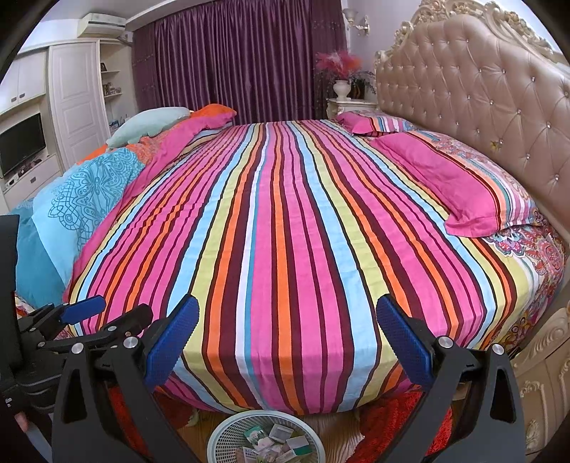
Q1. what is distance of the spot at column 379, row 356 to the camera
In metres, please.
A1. 0.241m

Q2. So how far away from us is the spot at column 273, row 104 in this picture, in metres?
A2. 2.374m

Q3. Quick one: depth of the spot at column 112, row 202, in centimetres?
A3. 50.4cm

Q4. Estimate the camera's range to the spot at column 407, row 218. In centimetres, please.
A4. 42.8cm

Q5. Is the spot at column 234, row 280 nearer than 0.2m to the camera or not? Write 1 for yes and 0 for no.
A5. 0

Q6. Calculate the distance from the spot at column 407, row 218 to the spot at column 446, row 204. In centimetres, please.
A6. 15.6cm

